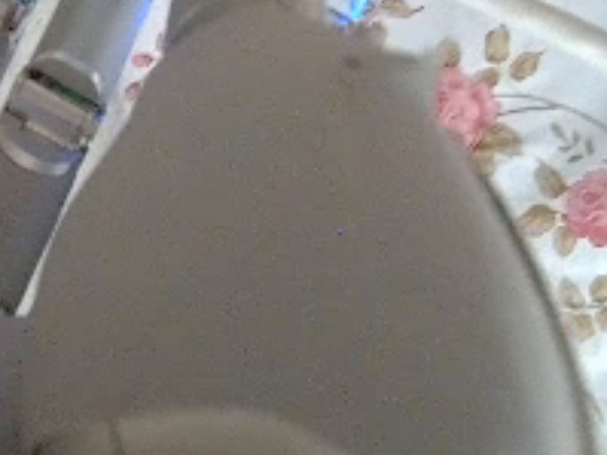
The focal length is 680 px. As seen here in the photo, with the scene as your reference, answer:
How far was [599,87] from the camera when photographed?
1.674 ft

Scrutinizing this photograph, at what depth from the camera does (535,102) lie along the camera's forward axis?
524 mm

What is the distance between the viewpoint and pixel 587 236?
536 millimetres

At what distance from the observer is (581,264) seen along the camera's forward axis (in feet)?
1.78

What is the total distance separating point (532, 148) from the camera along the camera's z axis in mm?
532

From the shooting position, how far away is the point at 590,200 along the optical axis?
528 mm

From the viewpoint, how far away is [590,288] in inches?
21.51
